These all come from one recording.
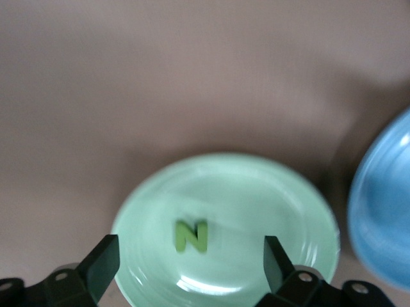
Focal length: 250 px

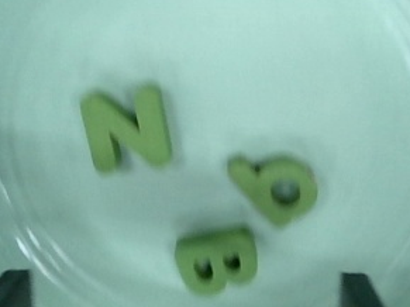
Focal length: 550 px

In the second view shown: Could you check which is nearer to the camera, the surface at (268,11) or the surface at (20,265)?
The surface at (268,11) is nearer the lens.

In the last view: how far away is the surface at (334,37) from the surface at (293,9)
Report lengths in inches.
My estimate is 0.7 in.

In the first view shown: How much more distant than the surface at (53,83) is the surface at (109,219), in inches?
About 1.5 in.

